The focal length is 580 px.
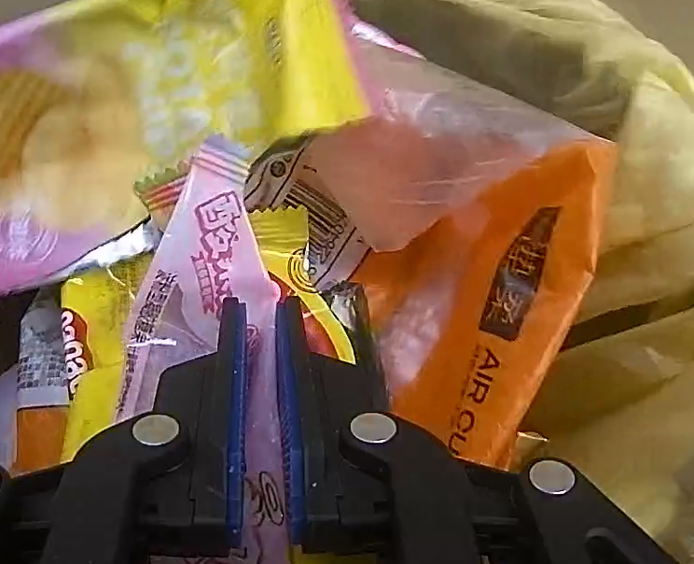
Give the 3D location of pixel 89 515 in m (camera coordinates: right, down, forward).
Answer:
(-0.031, 0.031, 0.064)

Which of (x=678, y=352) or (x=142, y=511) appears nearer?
(x=142, y=511)

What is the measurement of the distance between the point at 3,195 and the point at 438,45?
0.116 metres

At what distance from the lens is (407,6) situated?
135 millimetres

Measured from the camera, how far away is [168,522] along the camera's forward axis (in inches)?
2.78

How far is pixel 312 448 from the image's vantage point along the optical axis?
8.4 cm

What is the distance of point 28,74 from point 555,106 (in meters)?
0.130

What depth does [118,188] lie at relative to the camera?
124 millimetres

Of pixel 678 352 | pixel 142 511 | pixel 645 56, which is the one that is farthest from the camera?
pixel 645 56

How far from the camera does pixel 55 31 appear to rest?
0.373 ft

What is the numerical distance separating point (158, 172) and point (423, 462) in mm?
87

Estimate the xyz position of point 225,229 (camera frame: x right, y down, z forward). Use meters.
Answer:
(-0.026, -0.011, 0.122)

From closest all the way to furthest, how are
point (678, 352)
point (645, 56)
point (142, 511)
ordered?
point (142, 511) < point (678, 352) < point (645, 56)

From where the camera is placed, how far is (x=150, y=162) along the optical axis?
0.416ft

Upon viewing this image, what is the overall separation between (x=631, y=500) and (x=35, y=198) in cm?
14.2

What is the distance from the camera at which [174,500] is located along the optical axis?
0.241 feet

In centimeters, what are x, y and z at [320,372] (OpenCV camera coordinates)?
(-0.4, 1.6, 10.3)

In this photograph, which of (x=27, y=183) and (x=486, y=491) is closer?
(x=486, y=491)

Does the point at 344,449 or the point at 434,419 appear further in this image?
the point at 434,419

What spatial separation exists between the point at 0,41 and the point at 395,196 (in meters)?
0.099

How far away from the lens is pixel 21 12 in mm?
186

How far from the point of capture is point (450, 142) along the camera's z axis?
0.379ft

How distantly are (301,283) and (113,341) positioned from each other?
0.042m
